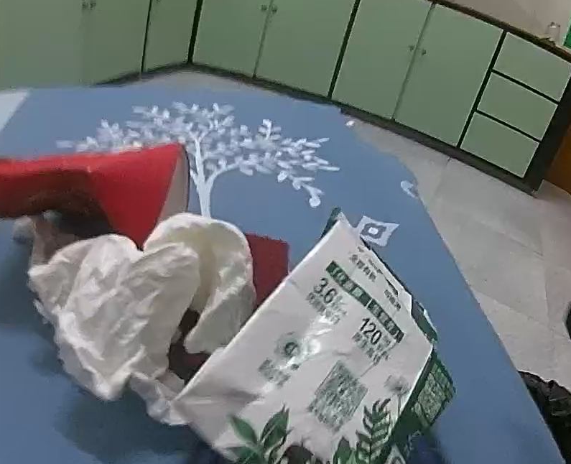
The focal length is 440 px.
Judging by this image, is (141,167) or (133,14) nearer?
(141,167)

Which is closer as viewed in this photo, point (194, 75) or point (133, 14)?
point (133, 14)

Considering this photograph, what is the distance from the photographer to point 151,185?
16.5 cm

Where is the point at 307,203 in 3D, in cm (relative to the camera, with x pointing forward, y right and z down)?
(28.1, 1.4, -1.8)

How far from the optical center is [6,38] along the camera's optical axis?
1.367 meters

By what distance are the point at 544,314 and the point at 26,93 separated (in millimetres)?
1350

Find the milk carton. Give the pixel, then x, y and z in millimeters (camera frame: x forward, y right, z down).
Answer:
[327,390], at (114, 11, 43)

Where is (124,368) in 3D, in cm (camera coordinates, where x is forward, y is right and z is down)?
(11.4, -4.6, 3.6)

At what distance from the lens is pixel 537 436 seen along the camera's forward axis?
0.153 m

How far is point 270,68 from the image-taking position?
2387mm

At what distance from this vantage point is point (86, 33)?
5.728 ft

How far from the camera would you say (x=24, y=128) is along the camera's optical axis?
31.9 cm

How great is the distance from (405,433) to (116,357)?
89 millimetres

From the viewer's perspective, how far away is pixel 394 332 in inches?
5.24

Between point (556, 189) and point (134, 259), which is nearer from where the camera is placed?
point (134, 259)

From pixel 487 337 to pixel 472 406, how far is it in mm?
47

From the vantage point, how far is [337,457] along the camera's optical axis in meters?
0.106
